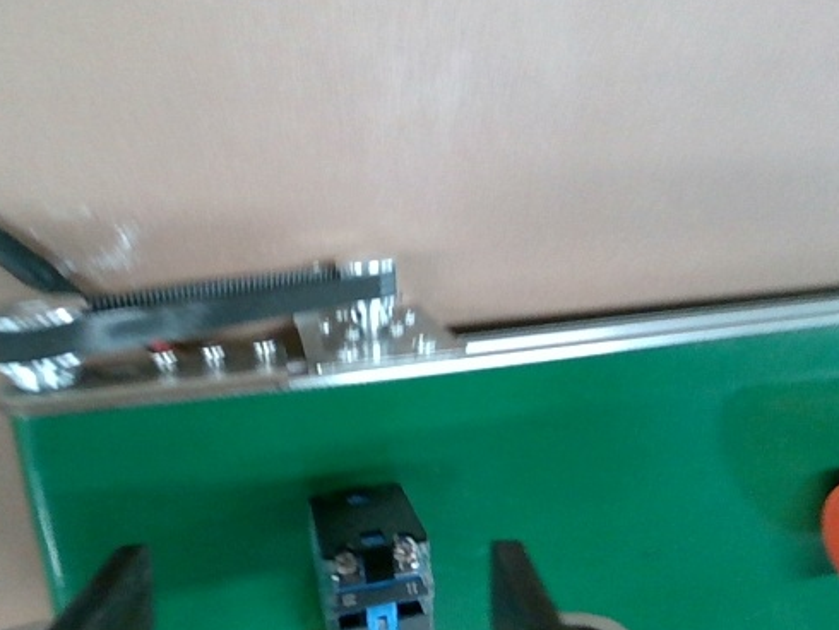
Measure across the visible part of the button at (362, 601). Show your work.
Physical size: about 3.1 cm
Opposite edges: (323, 603), (434, 599)
Size in the image = sqrt((434 - 323)^2 + (603 - 599)^2) = 111 px
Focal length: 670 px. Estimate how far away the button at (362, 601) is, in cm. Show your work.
Distance from the camera = focal length * physical size / size in the image = 670 * 3.1 / 111 = 18.7 cm
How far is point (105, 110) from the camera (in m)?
0.228
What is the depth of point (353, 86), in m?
0.242
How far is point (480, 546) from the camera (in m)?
0.220
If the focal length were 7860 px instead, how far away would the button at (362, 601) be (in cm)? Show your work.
Distance from the camera = focal length * physical size / size in the image = 7860 * 3.1 / 111 = 219.5 cm
